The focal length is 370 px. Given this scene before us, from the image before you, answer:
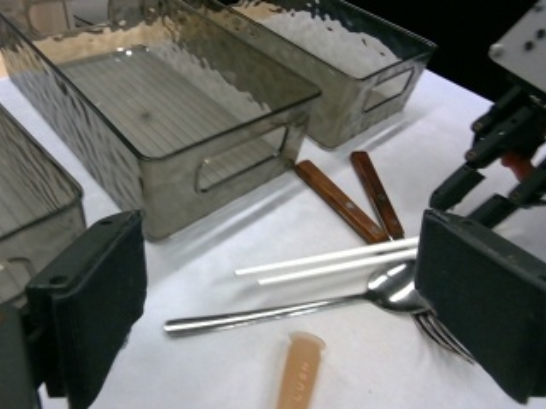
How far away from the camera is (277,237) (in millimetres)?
274

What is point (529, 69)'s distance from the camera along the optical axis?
0.213m

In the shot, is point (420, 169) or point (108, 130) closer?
point (108, 130)

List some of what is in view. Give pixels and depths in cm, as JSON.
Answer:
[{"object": "amber plastic spoon", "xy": [297, 368], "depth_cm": 19.7}]

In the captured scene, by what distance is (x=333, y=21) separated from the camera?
1.508ft

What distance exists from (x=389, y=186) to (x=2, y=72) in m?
0.392

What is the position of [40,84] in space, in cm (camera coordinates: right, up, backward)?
(-18.0, 9.3, -27.4)

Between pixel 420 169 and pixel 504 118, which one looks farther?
pixel 420 169

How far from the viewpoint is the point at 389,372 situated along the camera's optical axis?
22.2cm

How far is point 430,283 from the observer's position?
0.094 meters

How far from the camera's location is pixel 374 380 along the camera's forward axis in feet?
0.710

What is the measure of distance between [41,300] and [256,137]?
202mm

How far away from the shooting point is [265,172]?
295 millimetres

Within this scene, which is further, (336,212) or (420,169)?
(420,169)

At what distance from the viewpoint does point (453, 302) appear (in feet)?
0.283

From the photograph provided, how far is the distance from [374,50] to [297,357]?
1.213ft

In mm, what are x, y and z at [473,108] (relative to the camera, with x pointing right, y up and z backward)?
(252, 122, -480)

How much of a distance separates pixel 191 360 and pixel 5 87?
31.4 cm
